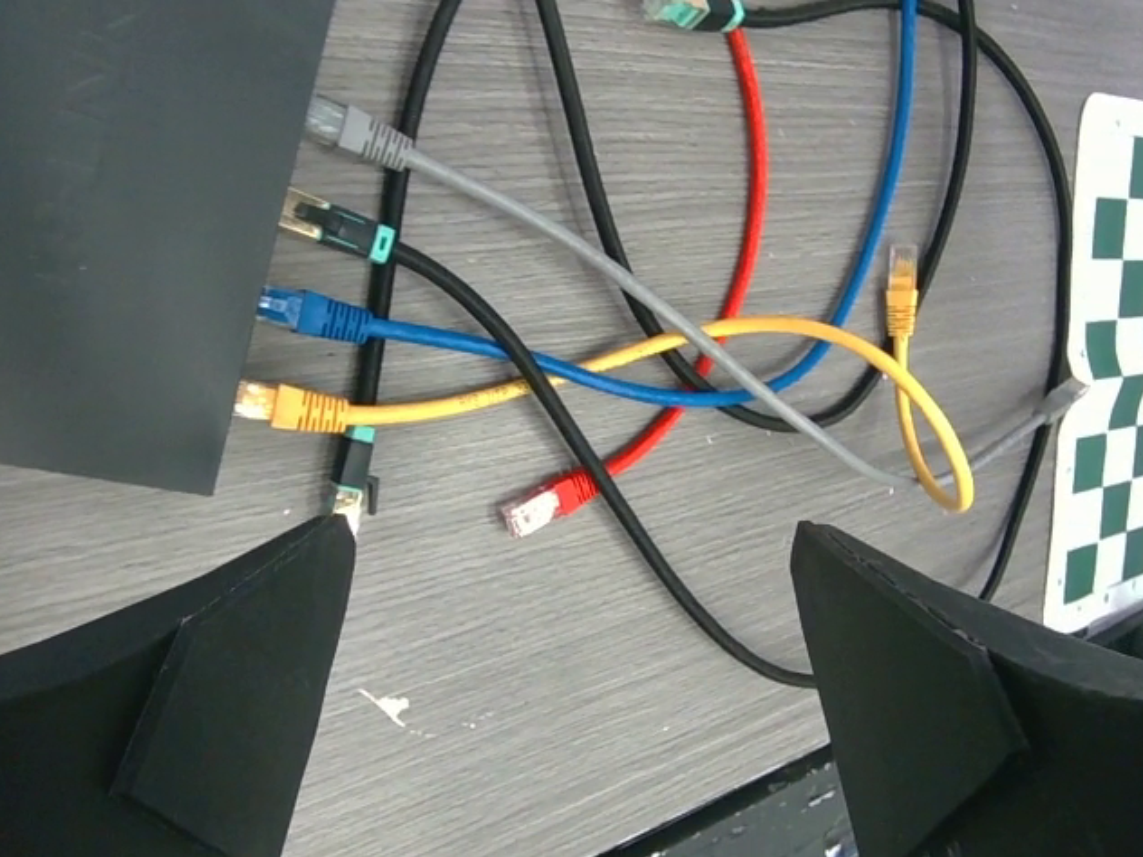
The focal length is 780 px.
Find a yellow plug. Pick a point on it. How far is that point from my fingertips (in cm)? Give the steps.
Where the fingertips would meet: at (567, 532), depth ≈ 14.9 cm
Yellow plug: at (283, 405), depth ≈ 23.3 cm
Ahead = object depth - fingertip depth = 23.3 - 14.9 = 8.4 cm
Right of the fingertips ≈ -8.7 cm
Down from the fingertips ≈ -2.7 cm
Total distance = √(ahead² + right² + down²) = √(8.4² + (-8.7)² + (-2.7)²) = 12.4 cm
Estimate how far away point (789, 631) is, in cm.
38.1
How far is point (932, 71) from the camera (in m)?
0.38
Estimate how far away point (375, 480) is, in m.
0.26
